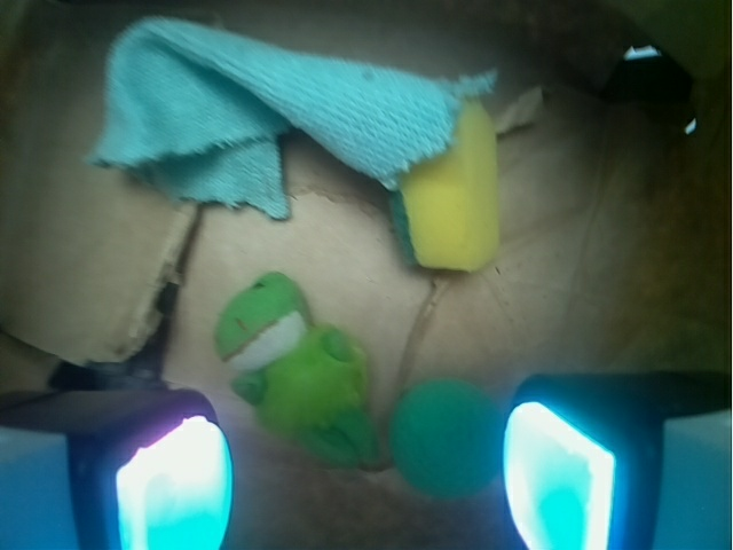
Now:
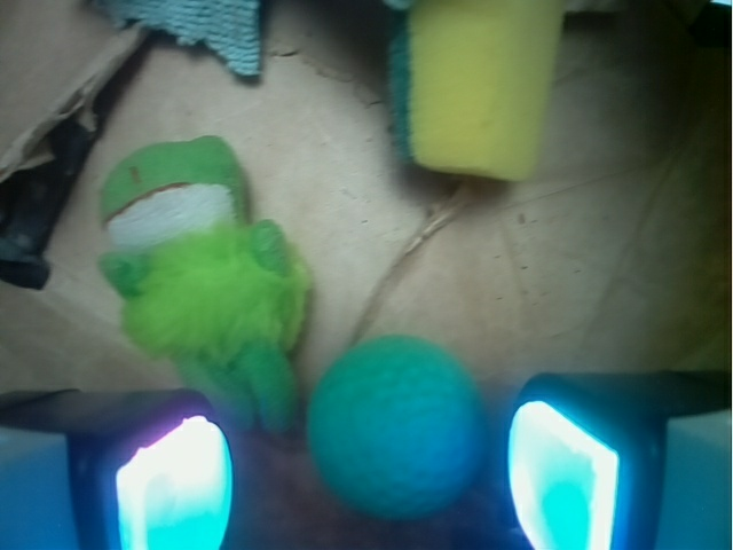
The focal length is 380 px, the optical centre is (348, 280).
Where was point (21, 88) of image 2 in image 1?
[102, 257]
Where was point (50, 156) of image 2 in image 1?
[160, 315]
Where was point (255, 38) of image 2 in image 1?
[282, 194]
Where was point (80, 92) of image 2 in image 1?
[167, 262]
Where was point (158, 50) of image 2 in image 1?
[208, 211]
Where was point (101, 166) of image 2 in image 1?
[189, 305]
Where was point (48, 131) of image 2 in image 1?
[157, 301]
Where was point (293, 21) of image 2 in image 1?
[302, 166]
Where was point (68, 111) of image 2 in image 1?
[164, 281]
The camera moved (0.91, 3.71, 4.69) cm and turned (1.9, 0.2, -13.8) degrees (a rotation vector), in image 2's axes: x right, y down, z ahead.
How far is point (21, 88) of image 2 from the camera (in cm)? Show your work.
Match in image 1: (102, 257)
Lens distortion: too large to triangulate
Depth ≈ 12.0 cm
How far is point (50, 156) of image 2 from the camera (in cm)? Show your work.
Match in image 1: (160, 315)
Lens distortion: too large to triangulate
Depth ≈ 10.4 cm
